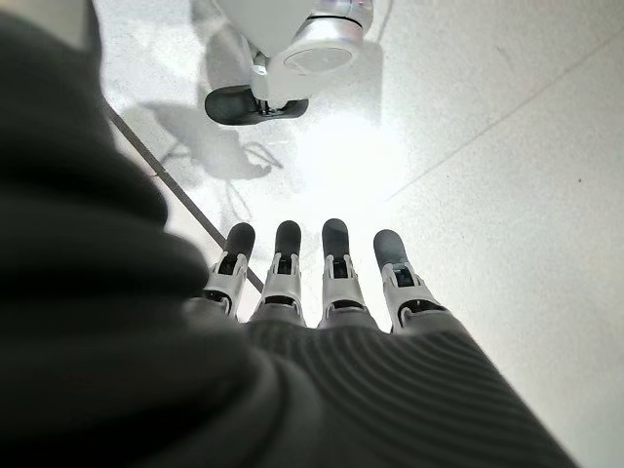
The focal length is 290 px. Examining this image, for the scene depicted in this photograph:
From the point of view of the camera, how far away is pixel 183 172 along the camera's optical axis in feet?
1.803

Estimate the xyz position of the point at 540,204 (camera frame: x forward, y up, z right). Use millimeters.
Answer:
(555, 62, 484)

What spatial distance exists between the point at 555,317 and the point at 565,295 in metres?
0.051

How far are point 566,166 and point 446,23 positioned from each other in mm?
343

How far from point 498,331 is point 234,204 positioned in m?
0.626

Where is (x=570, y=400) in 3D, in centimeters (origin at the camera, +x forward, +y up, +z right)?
(66.8, -38.6, 66.7)

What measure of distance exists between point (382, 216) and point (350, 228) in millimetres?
66

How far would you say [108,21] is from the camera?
48.9 cm

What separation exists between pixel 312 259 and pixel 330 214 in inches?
3.89

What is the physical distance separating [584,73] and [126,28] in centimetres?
79.8

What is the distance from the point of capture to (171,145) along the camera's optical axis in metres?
0.538

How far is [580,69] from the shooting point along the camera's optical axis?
19.38 inches

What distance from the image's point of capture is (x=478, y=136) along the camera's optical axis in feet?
1.728

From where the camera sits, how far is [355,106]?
519 mm

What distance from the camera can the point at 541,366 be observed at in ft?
2.124

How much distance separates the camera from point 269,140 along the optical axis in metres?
0.537

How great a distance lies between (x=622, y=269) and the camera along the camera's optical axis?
58.2 cm

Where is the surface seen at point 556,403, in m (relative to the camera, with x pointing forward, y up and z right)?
(0.670, -0.392, 0.632)
